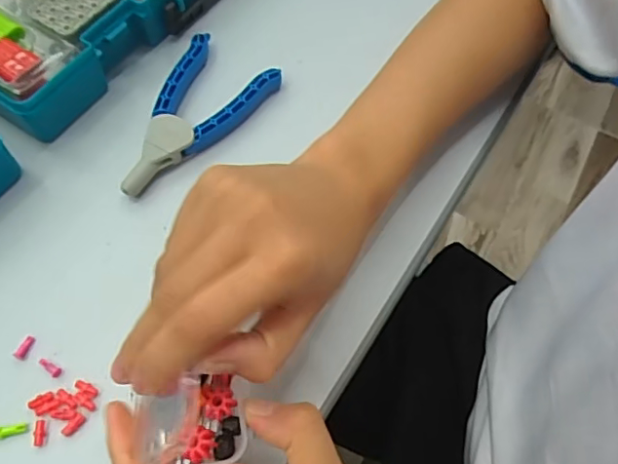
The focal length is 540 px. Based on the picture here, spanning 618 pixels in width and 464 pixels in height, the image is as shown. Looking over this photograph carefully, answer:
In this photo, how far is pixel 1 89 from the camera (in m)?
0.328

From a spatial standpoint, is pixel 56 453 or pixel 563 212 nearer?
pixel 56 453

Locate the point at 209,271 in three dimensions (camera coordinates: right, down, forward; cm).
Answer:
(-3.8, 1.5, 20.6)

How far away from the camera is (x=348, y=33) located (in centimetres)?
52.7

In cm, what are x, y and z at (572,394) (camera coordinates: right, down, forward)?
(14.5, 8.9, 29.9)

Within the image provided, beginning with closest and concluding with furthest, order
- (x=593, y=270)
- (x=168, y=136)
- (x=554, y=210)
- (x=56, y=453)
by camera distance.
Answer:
(x=56, y=453), (x=593, y=270), (x=168, y=136), (x=554, y=210)

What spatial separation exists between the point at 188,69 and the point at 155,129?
5.2cm

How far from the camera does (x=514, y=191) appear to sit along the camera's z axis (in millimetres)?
1113

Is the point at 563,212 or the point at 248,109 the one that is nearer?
the point at 248,109

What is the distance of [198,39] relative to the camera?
0.381 meters

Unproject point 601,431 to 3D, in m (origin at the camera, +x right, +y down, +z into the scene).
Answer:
(0.143, 0.097, 0.264)

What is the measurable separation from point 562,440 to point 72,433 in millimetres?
261

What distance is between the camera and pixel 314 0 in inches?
19.48

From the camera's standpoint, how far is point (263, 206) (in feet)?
0.681

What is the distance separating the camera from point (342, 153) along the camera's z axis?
10.93 inches

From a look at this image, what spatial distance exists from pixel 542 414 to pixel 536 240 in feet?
2.657

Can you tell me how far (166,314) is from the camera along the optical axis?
0.680 feet

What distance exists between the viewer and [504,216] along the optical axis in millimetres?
1085

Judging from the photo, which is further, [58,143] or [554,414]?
[58,143]

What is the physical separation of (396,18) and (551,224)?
71.7 centimetres

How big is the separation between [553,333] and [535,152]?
926mm

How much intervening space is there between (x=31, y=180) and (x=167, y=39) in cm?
13.7

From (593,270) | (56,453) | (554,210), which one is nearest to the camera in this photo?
(56,453)
